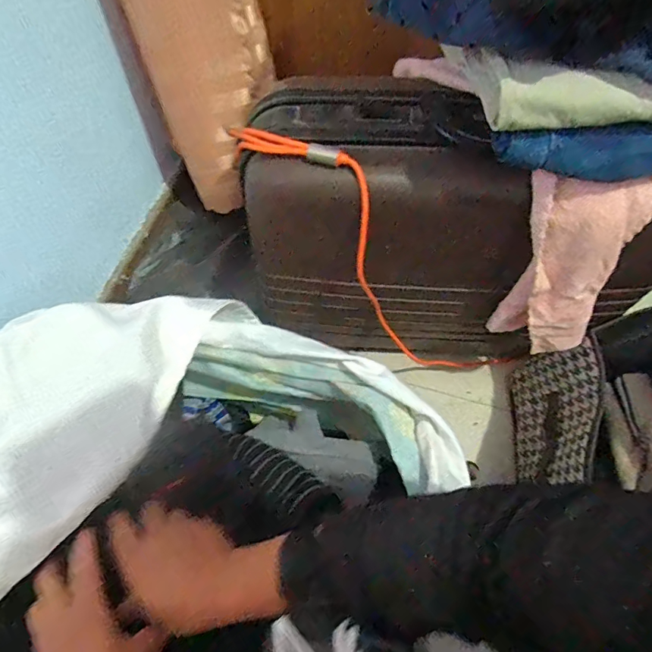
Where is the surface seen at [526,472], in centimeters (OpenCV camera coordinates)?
(29.8, 21.8, 66.1)

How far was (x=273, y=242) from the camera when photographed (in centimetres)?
55.0

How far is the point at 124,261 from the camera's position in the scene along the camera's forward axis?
0.754m

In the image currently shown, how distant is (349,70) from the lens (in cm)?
58.4

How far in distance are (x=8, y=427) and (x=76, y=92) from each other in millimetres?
496

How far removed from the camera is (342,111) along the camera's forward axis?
0.460 metres

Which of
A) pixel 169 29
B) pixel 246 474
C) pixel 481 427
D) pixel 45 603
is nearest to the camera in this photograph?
pixel 45 603

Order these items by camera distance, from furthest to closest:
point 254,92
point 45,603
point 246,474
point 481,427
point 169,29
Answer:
point 481,427
point 254,92
point 169,29
point 246,474
point 45,603

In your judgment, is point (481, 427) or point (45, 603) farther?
point (481, 427)

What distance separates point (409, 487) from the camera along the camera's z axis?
437 millimetres

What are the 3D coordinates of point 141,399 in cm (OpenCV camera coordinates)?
(-18.1, 7.2, 43.6)

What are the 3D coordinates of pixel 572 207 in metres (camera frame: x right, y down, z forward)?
(0.234, -0.113, 0.425)

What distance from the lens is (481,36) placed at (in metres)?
0.380

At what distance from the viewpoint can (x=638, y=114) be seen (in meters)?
0.334

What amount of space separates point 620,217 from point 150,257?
694mm

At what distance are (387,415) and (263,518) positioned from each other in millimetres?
160

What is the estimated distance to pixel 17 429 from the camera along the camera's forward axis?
0.441m

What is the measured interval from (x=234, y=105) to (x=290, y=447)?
0.496m

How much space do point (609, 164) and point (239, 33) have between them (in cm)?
47.4

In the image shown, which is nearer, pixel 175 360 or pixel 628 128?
pixel 628 128

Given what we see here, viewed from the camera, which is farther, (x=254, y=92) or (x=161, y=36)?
(x=254, y=92)

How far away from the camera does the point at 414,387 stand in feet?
2.476

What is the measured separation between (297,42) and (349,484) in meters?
0.576
